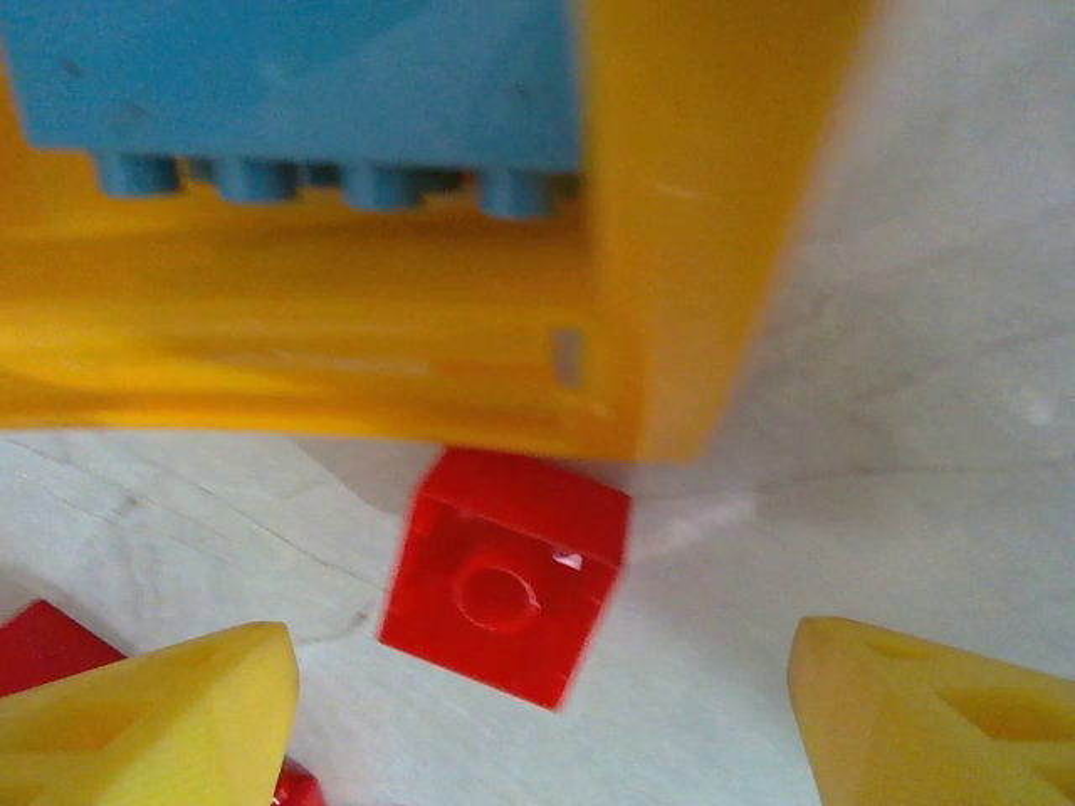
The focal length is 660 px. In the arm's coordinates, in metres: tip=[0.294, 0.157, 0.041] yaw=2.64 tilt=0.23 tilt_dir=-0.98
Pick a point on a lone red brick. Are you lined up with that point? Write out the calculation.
Lone red brick: pixel (504, 571)
Spot straight below the gripper: (549, 620)
Offset right in the image: about -0.006 m
Offset up in the image: about 0.007 m
Image right, in the arm's axes = (cos(yaw), sin(yaw)) = (cos(2.64), sin(2.64)) = (-0.877, 0.481)
Image up, in the arm's axes = (-sin(yaw), cos(yaw)) = (-0.481, -0.877)
Move = offset right * image right + offset up * image up = -0.006 * (-0.877, 0.481) + 0.007 * (-0.481, -0.877) = (0.002, -0.009) m
Target = tip + move = (0.294, 0.157) + (0.002, -0.009) = (0.296, 0.148) m
Distance to move = sqrt(0.002^2 + (-0.009)^2) = 0.009 m
Lined up (within 0.02 m)? 0.009 < 0.02, so yes
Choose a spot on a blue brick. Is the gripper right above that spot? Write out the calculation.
Blue brick: pixel (286, 84)
Spot straight below the gripper: (549, 620)
Offset right in the image: about -0.023 m
Offset up in the image: about 0.073 m
Image right, in the arm's axes = (cos(yaw), sin(yaw)) = (cos(2.64), sin(2.64)) = (-0.877, 0.481)
Image up, in the arm's axes = (-sin(yaw), cos(yaw)) = (-0.481, -0.877)
Move = offset right * image right + offset up * image up = -0.023 * (-0.877, 0.481) + 0.073 * (-0.481, -0.877) = (-0.015, -0.075) m
Target = tip + move = (0.294, 0.157) + (-0.015, -0.075) = (0.279, 0.082) m
Distance to move = sqrt((-0.015)^2 + (-0.075)^2) = 0.076 m
Lined up (within 0.02 m)? 0.076 >= 0.02, so no
